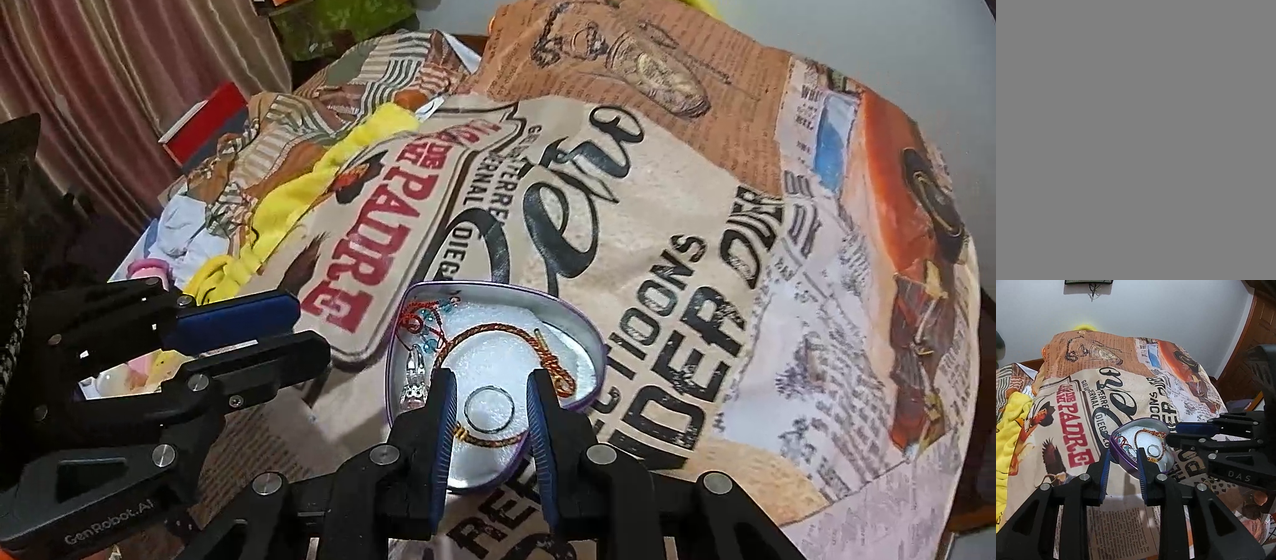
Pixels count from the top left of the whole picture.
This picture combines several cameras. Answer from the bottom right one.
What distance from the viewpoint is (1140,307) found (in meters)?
0.929

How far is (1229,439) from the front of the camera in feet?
1.040

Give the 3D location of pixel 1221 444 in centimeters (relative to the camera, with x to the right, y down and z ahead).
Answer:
(7.8, 2.2, 10.0)

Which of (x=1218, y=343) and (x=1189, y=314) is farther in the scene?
(x=1218, y=343)

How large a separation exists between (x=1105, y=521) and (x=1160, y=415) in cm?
22.9

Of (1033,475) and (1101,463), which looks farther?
(1033,475)

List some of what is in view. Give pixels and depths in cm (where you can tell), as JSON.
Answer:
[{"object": "wooden door", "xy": [1264, 326]}, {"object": "silver ring", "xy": [1152, 450]}, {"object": "purple heart-shaped tin", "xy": [1118, 459], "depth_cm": 18.6}]

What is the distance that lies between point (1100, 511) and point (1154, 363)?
603mm

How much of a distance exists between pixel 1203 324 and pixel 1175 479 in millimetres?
1789

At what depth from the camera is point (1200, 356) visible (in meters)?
1.589

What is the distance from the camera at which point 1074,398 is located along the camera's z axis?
23.3 cm

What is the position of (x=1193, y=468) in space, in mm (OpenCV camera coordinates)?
(93, 77, 188)

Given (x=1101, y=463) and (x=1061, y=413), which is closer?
(x=1101, y=463)

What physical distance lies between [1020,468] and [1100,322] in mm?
1288

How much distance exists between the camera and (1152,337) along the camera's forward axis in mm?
1234

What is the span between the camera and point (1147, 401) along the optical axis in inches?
11.24

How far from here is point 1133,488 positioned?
6.74 inches

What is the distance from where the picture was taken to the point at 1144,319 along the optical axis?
103.6cm
